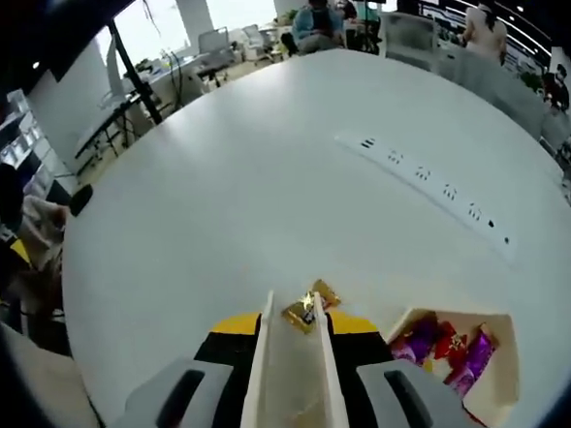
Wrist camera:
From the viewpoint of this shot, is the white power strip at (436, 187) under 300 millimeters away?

Yes.

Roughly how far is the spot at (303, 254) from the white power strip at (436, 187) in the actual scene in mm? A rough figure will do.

179 millimeters.

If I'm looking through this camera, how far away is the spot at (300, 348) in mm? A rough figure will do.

137 millimeters.

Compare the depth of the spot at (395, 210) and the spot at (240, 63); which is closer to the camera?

The spot at (395, 210).

